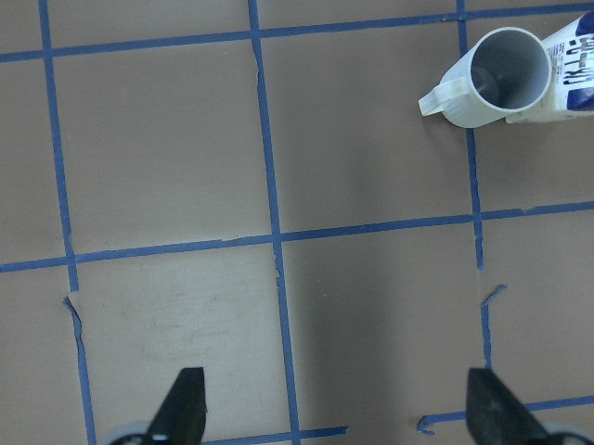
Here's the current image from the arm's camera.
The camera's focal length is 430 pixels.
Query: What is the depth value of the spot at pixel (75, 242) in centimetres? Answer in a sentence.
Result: The image puts the spot at pixel (75, 242) at a depth of 50.0 cm.
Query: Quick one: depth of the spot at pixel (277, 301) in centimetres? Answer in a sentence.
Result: The distance from the camera to the spot at pixel (277, 301) comes out to 51.0 cm.
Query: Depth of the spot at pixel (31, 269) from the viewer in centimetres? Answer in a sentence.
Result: The depth at the spot at pixel (31, 269) is 49.9 cm.
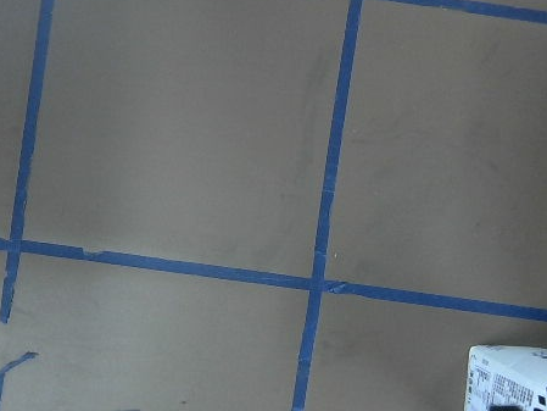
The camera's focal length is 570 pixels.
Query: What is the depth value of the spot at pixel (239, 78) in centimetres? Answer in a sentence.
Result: The image puts the spot at pixel (239, 78) at a depth of 45.3 cm.
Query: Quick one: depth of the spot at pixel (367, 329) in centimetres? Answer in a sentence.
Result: The distance from the camera to the spot at pixel (367, 329) comes out to 45.9 cm.
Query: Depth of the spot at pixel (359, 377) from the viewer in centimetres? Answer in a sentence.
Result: The depth at the spot at pixel (359, 377) is 45.9 cm.
